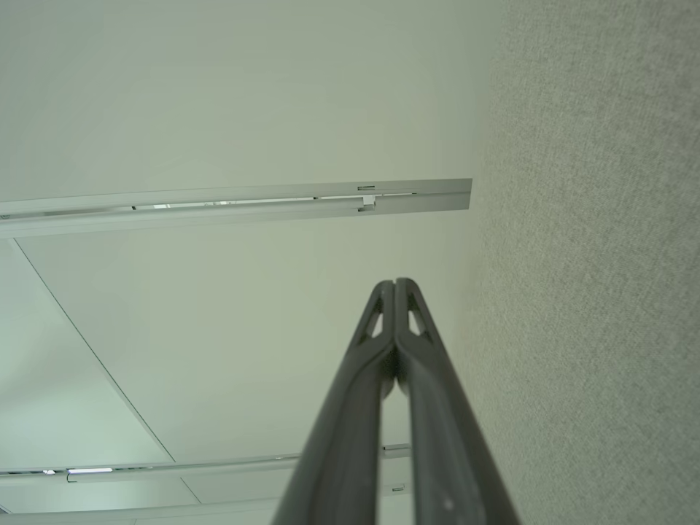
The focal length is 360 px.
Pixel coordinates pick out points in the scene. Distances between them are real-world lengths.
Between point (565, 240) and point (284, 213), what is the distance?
60.5 cm

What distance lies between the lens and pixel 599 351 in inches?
7.13

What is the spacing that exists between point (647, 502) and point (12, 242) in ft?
3.351

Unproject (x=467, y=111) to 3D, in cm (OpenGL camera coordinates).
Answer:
(21.8, 28.1, -64.7)

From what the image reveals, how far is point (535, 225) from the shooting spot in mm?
245

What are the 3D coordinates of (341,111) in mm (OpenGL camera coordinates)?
(-14, 272, -653)

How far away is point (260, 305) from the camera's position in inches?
34.73

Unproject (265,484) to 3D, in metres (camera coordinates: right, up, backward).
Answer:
(-0.295, -0.785, -1.292)

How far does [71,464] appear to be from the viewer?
3.867 feet

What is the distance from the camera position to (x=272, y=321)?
2.996 feet

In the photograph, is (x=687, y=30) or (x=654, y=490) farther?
(x=654, y=490)

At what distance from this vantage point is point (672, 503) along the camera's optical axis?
0.139 metres

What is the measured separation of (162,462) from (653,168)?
145.9cm

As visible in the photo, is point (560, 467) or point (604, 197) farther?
point (560, 467)

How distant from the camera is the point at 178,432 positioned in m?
1.128

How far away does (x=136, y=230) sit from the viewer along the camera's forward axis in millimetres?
762

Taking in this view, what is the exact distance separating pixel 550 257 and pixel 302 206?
0.577m

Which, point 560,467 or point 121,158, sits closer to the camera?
point 560,467

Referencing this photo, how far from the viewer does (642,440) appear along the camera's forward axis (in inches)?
6.12

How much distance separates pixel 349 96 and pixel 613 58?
532mm

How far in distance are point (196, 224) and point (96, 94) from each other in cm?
27.3

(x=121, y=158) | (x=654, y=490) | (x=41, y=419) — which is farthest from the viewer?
(x=41, y=419)

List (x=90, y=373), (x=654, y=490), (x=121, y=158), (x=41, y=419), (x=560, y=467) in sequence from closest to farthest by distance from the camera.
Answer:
(x=654, y=490) < (x=560, y=467) < (x=121, y=158) < (x=90, y=373) < (x=41, y=419)
